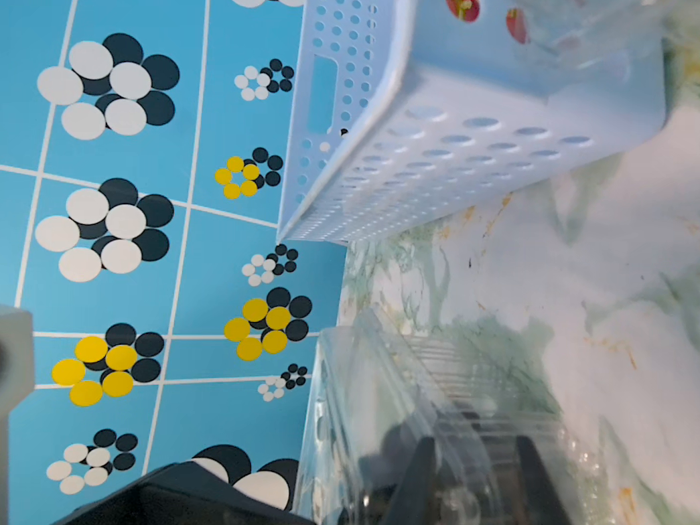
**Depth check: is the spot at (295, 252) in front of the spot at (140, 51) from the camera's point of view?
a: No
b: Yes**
a

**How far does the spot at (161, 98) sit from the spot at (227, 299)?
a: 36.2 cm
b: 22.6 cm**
b

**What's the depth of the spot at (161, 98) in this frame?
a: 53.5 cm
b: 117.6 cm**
a

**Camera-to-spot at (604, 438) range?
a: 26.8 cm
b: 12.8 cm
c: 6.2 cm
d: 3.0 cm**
b

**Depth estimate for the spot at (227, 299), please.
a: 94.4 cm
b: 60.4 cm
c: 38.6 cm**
b

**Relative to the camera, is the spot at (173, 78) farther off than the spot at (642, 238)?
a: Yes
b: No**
a

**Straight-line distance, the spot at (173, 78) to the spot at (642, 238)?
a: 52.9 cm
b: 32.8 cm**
a

